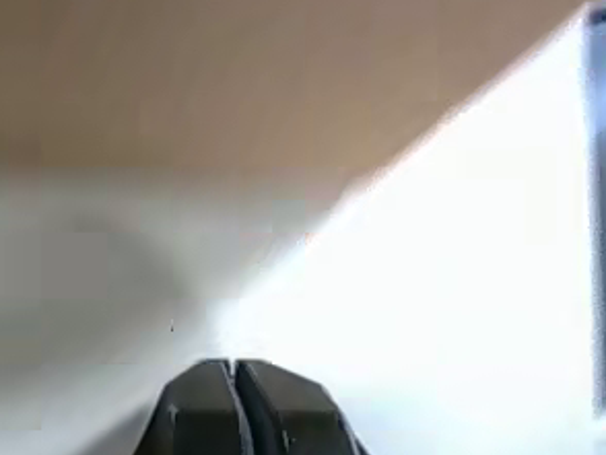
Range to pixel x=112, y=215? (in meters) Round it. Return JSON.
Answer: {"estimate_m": 0.11}
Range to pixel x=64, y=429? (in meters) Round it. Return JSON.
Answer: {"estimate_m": 0.09}
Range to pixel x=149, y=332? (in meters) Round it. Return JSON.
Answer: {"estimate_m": 0.10}
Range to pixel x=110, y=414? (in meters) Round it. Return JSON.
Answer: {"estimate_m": 0.09}
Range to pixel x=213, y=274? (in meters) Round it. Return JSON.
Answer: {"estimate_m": 0.11}
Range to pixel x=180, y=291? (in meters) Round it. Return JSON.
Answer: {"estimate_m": 0.11}
